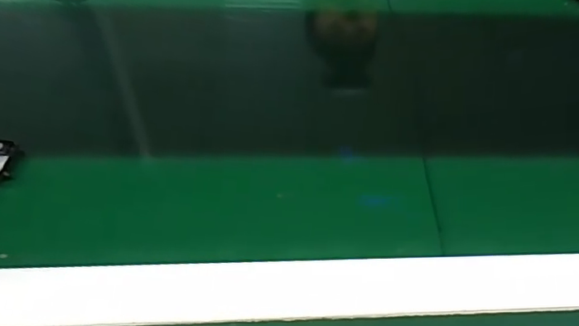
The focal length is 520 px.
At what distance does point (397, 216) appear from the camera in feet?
1.312

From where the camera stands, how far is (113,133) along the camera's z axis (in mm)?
720

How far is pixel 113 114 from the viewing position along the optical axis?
28.29 inches

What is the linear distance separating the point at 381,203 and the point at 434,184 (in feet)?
0.168

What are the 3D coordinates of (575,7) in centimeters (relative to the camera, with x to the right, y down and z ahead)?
(34.1, -18.6, 58.7)

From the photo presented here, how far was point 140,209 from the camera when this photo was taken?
450 mm

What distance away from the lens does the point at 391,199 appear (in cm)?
43.2

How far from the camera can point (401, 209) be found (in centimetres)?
41.0

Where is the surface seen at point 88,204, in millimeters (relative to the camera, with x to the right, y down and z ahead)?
(-161, 34, 435)

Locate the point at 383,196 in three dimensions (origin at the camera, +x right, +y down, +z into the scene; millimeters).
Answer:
(83, 29, 441)

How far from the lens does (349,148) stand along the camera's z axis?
1156mm

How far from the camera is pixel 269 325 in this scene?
0.320 metres

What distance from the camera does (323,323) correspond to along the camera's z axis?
1.050ft
